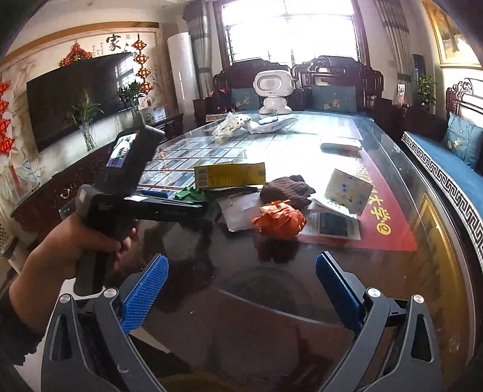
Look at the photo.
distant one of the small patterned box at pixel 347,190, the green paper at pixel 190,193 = green paper
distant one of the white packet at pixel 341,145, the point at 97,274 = white packet at pixel 341,145
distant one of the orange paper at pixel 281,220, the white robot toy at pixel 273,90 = white robot toy
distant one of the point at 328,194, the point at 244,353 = point at 328,194
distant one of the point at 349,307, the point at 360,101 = point at 360,101
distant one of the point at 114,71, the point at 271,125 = point at 114,71
